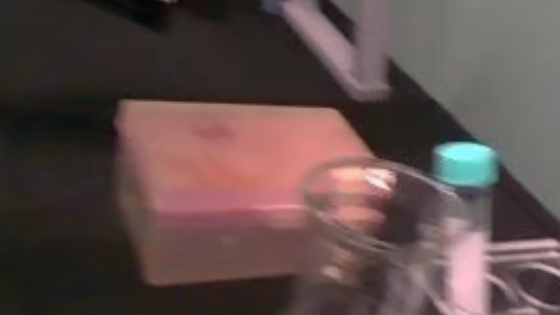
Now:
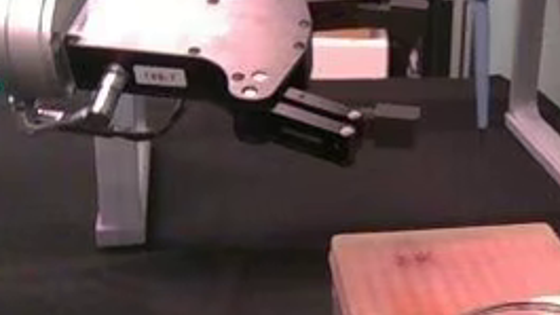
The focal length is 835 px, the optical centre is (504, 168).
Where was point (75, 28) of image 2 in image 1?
out of view
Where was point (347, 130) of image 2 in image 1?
out of view
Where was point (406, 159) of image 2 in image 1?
[180, 35]
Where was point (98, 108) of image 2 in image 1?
out of view
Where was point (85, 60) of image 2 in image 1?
out of view
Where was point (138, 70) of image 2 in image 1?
out of view
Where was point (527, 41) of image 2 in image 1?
out of view
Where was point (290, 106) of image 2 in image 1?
out of view
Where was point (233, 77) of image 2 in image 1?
out of view
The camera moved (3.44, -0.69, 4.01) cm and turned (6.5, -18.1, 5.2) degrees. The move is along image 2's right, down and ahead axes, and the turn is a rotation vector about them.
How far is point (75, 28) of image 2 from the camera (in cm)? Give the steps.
In image 1: out of view, so can't triangulate
Depth ≈ 35.2 cm
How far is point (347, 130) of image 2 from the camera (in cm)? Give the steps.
In image 1: out of view, so can't triangulate
Depth ≈ 33.8 cm
